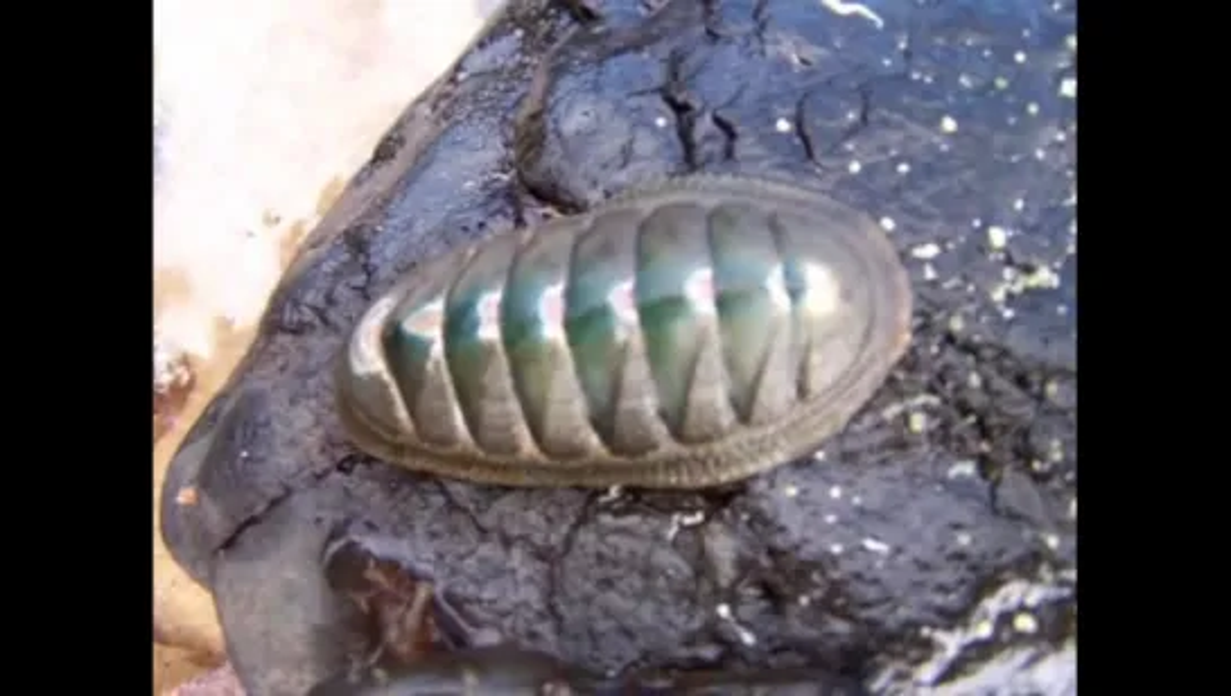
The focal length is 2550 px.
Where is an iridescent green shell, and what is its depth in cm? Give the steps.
Pixel: (631, 340)
Edges: (342, 394), (906, 290)
Size in the image = sqrt((906 - 342)^2 + (394 - 290)^2) = 574 px
Physical size ≈ 5.0 cm
Depth = focal length * physical size / size in the image = 2550 * 5.0 / 574 = 22.2 cm
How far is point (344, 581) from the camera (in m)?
0.238
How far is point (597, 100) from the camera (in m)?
0.239
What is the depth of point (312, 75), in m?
0.299
